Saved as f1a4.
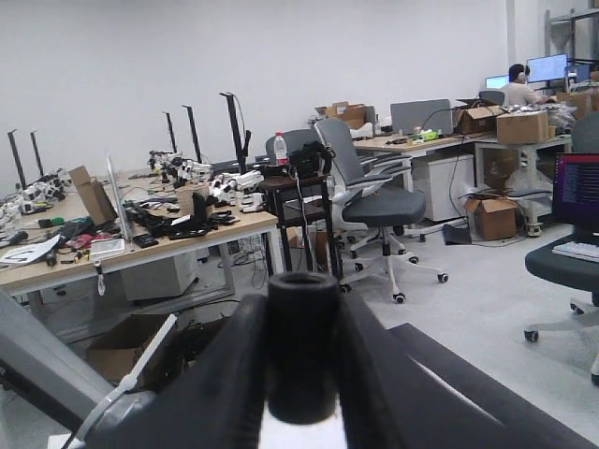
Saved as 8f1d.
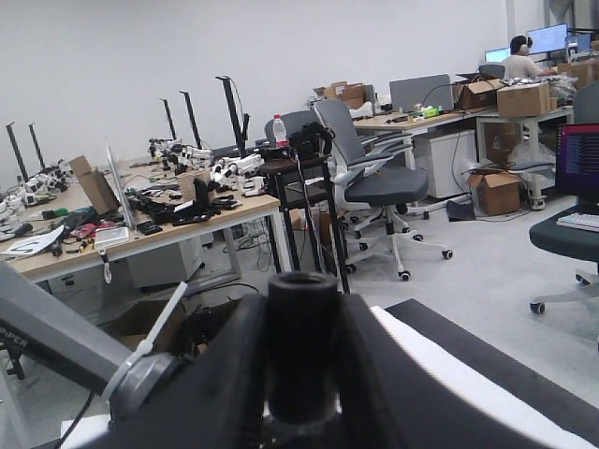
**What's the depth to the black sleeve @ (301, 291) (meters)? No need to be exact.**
0.1 meters

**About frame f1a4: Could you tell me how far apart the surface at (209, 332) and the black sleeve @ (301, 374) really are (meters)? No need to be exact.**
2.2 meters

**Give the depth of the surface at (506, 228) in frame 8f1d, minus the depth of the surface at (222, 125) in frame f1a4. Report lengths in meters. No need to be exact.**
-1.2 meters

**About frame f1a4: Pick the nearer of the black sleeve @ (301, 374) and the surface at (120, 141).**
the black sleeve @ (301, 374)

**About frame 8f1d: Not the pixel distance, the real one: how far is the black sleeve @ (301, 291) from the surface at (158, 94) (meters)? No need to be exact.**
4.3 meters

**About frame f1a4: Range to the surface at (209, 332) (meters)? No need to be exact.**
2.2 meters

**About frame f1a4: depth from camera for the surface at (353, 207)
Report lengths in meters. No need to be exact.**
2.9 meters

